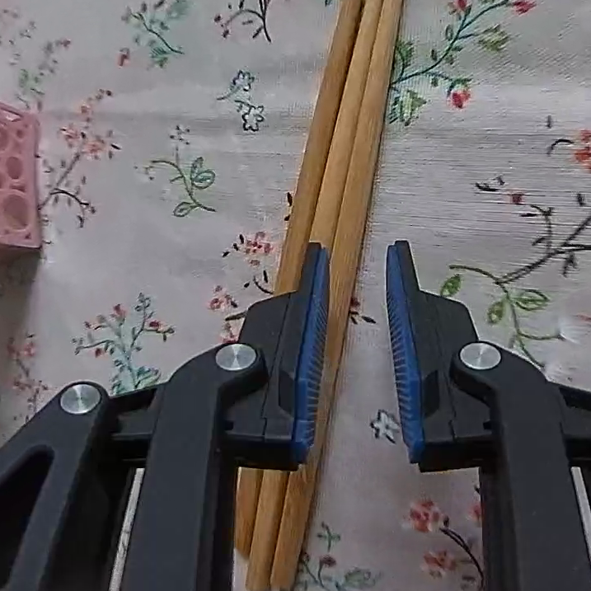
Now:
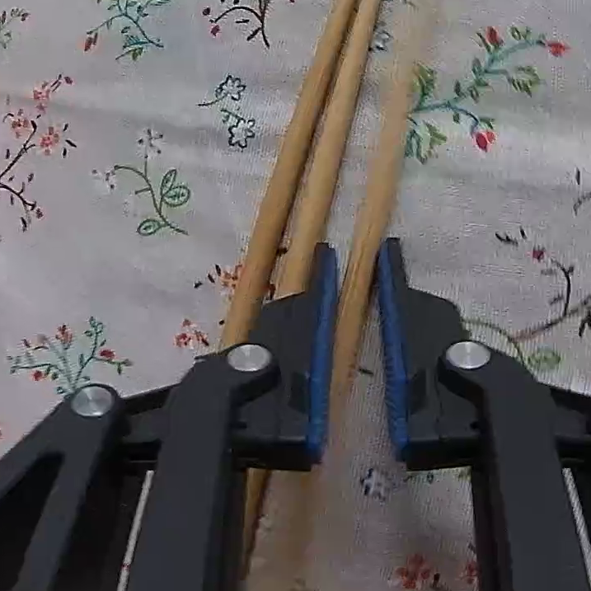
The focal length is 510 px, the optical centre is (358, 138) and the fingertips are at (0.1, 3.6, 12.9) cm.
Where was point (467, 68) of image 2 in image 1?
[441, 35]
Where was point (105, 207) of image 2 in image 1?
[146, 197]
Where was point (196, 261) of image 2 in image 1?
[223, 233]
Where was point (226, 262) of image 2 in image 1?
[248, 231]
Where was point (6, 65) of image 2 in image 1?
[55, 88]
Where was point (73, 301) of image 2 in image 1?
[125, 281]
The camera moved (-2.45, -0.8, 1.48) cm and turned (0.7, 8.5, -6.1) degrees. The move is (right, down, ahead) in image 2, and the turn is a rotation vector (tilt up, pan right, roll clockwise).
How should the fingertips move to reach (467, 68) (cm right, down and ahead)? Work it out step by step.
In image 1: (441, 35)
Lens distortion: small
Corrected for the turn = (441, 35) rotated by (-0.7, -8.5, 6.1) degrees = (375, 48)
Disparity in x = 375 - 467 = -92 px
Pixels from centre = 375 - 358 = 17 px
Depth = (focal length * move right - pixels from centre * move ahead) / disparity = (510 * (-2.45) - 17 * 1.48) / (-92) = (-1249.5 - 25.16) / (-92) = -1274.66 / (-92) = 13.9 cm
Right of the camera = (x - centre x) * depth / focal length = (467 - 358) * 13.9 / 510 = 3.0 cm
Down from the camera = (y - centre y) * depth / focal length = (68 - 138) * 13.9 / 510 = -1.9 cm
From the fingertips = (right, down, depth) - fingertips = (3.0, -1.9, 13.9) - (0.1, 3.6, 12.9) = (2.9, -5.5, 1.0) cm
Would closing now pinch that exact spot? no
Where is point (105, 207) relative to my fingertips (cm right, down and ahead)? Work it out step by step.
In image 1: (146, 197)
Lens distortion: too large to triangulate
Depth by eye: about 14.7 cm
Right of the camera: about -8.1 cm
Down from the camera: about 2.2 cm
From the fingertips = (right, down, depth) - fingertips = (-8.1, 2.2, 14.7) - (0.1, 3.6, 12.9) = (-8.2, -1.4, 1.8) cm
Would closing now pinch that exact spot? no
